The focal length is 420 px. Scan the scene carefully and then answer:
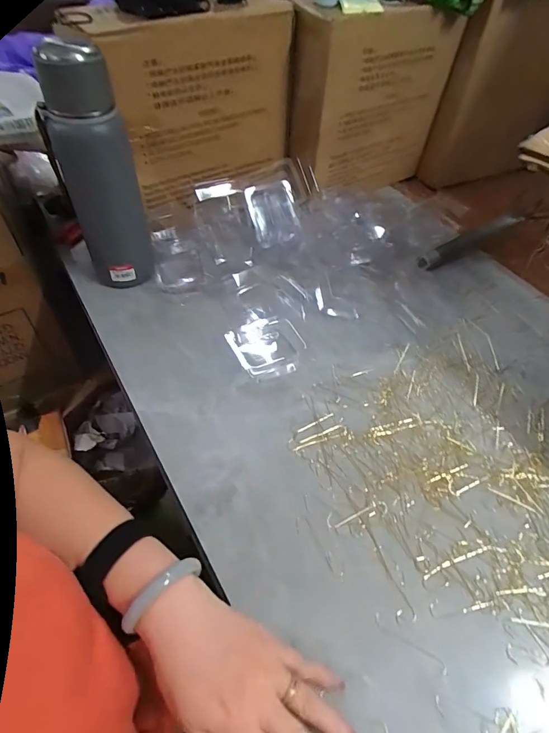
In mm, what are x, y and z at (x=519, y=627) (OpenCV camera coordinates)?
(210, 224, 364)

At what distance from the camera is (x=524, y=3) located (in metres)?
0.639

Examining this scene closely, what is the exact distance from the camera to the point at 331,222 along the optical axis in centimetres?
66.8

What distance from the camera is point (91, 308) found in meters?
0.592

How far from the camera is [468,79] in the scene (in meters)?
0.720

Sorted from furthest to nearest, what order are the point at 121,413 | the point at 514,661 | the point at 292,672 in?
the point at 121,413 → the point at 514,661 → the point at 292,672

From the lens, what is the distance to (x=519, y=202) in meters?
0.890

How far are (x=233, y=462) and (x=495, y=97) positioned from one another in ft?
2.651

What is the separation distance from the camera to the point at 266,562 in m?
0.388

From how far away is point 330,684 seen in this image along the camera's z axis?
326mm

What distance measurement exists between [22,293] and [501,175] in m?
0.981

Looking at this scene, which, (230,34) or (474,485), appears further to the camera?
(230,34)

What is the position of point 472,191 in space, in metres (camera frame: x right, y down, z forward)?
(0.400, -0.354, 0.856)

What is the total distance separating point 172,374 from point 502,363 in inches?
16.70

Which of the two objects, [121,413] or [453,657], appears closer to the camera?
[453,657]

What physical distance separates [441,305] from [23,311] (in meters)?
0.668

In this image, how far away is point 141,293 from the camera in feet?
1.971

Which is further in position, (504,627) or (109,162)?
(109,162)

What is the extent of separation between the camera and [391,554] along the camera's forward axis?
39.5cm

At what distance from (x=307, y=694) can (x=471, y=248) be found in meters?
0.653

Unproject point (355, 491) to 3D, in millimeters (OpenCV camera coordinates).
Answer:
(82, 127, 430)

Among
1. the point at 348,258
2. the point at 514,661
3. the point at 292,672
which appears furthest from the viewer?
the point at 348,258

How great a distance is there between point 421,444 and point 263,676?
0.274 meters
